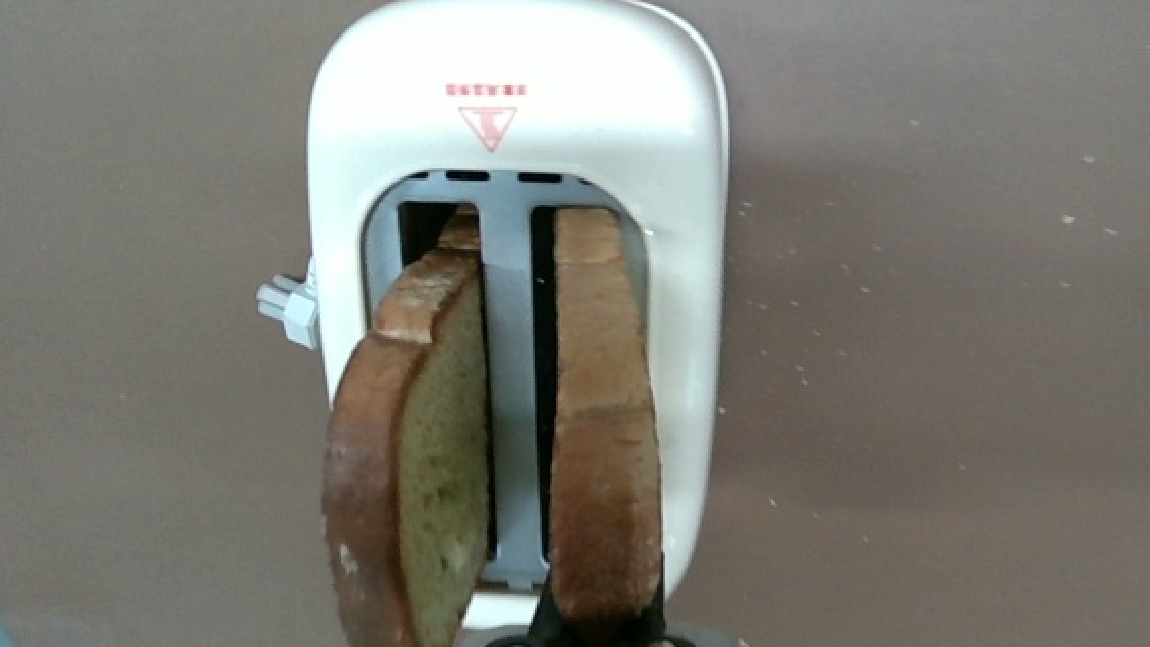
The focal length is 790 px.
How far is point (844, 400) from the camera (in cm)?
42.1
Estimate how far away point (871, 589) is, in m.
0.457
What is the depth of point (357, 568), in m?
0.185
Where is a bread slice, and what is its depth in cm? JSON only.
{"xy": [609, 449], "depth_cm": 12.4}
